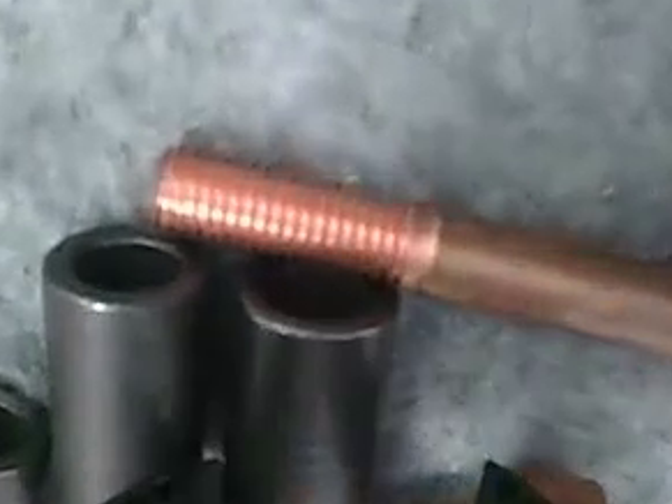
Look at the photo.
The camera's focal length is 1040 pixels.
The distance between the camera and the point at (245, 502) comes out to 116mm.
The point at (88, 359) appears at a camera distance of 109mm.
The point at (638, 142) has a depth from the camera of 114mm.
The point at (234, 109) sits 112mm from the camera.
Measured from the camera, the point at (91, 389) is 110mm away.
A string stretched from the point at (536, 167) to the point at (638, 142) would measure 11mm.
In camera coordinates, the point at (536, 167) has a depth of 116mm.
